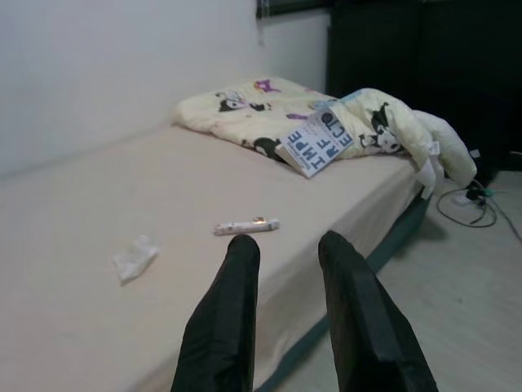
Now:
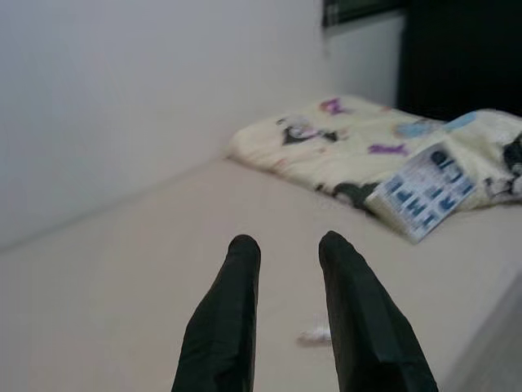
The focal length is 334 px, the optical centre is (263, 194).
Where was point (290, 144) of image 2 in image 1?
[226, 111]
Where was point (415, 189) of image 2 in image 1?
[309, 140]
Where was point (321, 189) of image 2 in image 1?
[245, 144]
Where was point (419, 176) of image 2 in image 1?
[313, 132]
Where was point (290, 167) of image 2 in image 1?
[223, 128]
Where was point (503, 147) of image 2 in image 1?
[373, 112]
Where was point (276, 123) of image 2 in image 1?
[215, 95]
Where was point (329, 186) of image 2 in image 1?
[250, 141]
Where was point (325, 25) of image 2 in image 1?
[259, 16]
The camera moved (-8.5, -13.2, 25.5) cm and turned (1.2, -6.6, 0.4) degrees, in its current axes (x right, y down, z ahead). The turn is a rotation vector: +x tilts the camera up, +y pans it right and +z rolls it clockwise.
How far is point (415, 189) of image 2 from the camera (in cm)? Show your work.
Same point in image 1: (309, 140)
Lens distortion: small
Corrected for the turn = (309, 140) rotated by (-1.2, 6.6, -0.4) degrees = (348, 146)
Shift in x = 348 - 415 = -67 px
Pixels from centre = 348 - 263 = 85 px
Depth = (focal length * move right - pixels from centre * move ahead) / shift = (334 * (-8.5) - 85 * 25.5) / (-67) = (-2839 - 2167.5) / (-67) = -5006.5 / (-67) = 74.7 cm
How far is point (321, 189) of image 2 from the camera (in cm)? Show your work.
Same point in image 1: (245, 144)
Lens distortion: small
Corrected for the turn = (245, 144) rotated by (-1.2, 6.6, -0.4) degrees = (283, 151)
Shift in x = 283 - 321 = -38 px
Pixels from centre = 283 - 263 = 20 px
Depth = (focal length * move right - pixels from centre * move ahead) / shift = (334 * (-8.5) - 20 * 25.5) / (-38) = (-2839 - 510) / (-38) = -3349 / (-38) = 88.1 cm
